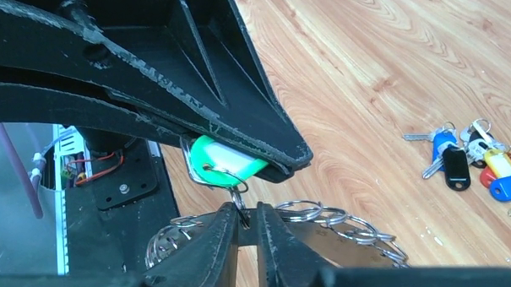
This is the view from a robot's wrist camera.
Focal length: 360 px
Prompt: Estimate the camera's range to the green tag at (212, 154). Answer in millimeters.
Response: 126mm

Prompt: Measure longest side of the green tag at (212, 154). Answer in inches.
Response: 0.9in

